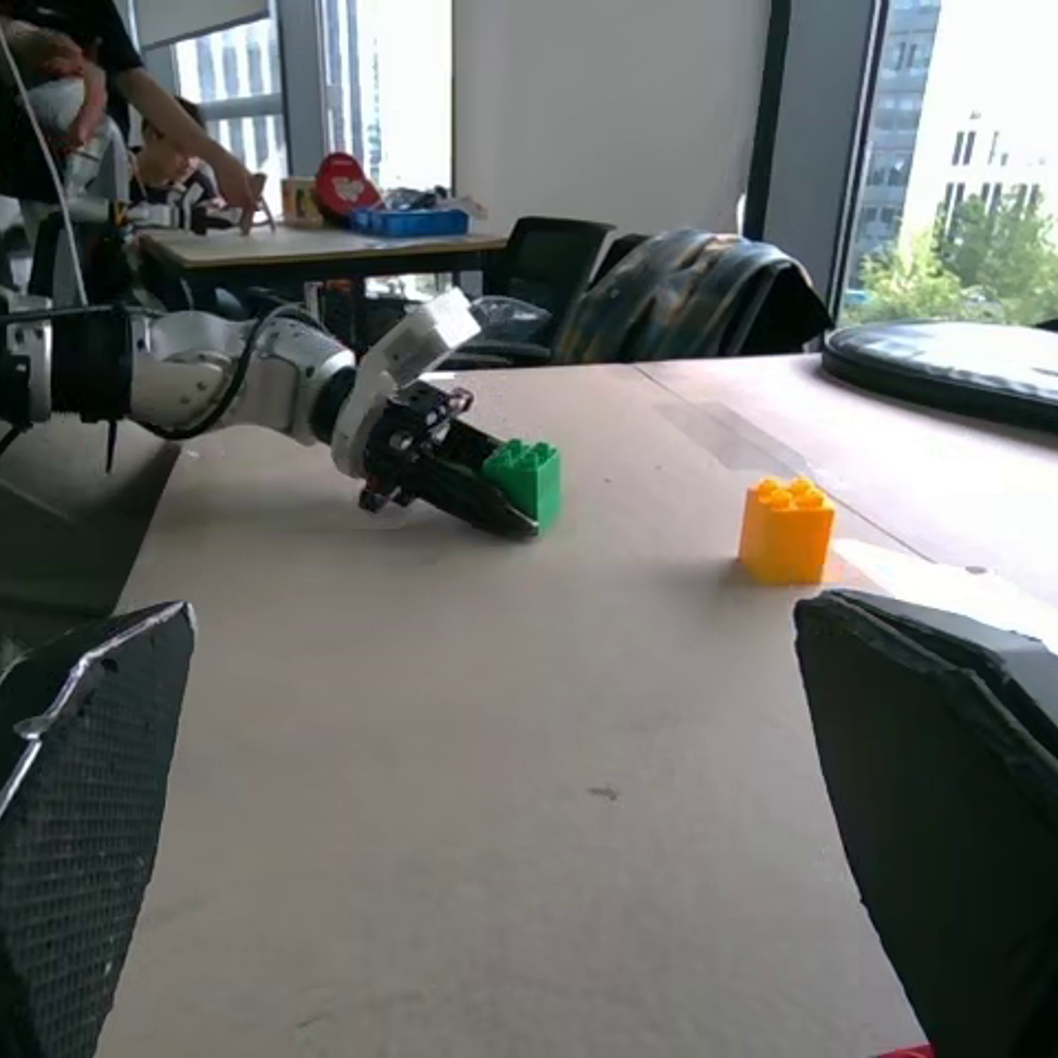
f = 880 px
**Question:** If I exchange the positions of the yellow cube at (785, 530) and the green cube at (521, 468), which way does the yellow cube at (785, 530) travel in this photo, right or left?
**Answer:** Left.

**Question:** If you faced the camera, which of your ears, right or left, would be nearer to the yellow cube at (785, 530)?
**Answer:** Left.

